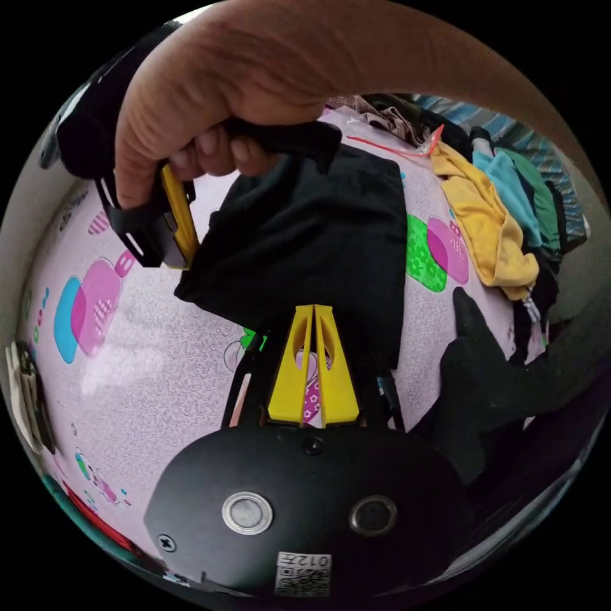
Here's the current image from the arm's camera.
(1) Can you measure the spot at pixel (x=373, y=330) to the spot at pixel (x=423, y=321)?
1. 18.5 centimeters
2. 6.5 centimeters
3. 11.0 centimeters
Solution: 3
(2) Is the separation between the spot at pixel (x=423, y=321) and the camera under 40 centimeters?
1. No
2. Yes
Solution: 2
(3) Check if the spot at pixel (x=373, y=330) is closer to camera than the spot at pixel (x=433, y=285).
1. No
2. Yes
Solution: 2
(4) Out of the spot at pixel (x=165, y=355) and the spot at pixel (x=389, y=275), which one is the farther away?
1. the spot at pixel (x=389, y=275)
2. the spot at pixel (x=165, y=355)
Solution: 1
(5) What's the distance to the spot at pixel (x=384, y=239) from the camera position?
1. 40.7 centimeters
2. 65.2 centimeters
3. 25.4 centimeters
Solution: 3
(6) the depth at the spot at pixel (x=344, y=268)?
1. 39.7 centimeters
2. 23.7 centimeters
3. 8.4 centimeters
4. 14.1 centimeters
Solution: 2
